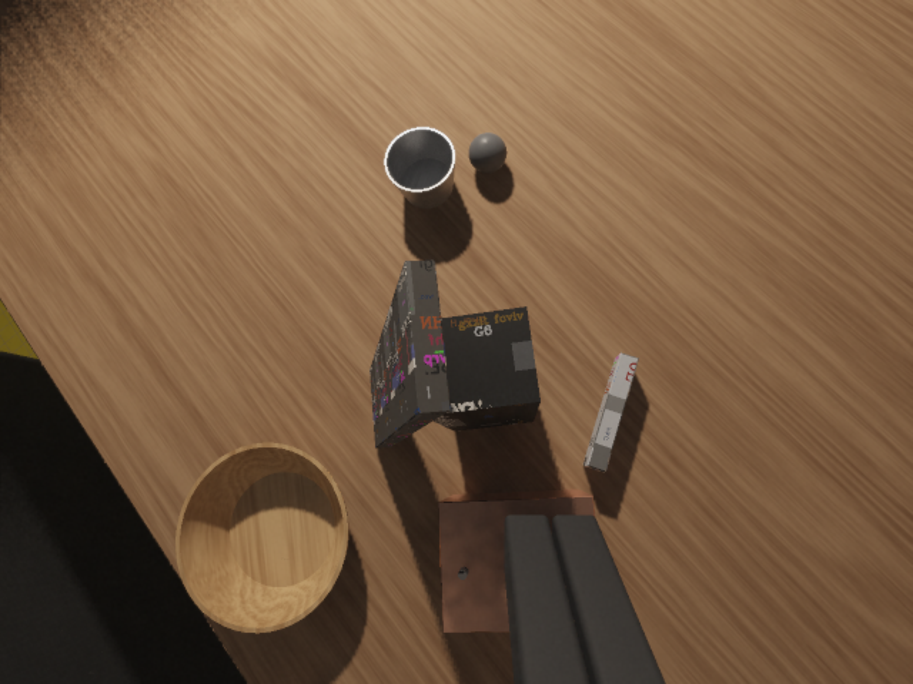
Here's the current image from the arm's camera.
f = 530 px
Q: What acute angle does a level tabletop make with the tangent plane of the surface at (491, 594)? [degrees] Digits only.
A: 0
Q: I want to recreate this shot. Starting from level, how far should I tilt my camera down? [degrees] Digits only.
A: 76
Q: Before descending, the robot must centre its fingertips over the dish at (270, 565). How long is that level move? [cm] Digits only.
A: 16.6
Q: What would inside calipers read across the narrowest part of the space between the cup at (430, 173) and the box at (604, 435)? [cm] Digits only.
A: 16.2
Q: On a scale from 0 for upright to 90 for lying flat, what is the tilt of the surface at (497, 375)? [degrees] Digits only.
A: 90
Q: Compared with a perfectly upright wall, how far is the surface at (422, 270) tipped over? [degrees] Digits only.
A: 71
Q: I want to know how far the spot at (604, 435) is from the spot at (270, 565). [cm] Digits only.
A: 23.1
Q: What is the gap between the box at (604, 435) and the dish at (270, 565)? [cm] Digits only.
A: 14.7
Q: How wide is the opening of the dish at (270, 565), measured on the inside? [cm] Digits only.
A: 10.4
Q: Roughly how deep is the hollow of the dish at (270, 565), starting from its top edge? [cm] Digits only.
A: 3.0
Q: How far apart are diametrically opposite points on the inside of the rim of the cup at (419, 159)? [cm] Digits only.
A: 4.6
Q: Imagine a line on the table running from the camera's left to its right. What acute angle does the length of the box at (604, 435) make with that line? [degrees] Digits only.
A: 71
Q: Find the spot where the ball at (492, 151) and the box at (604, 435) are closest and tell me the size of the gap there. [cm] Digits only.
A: 15.7
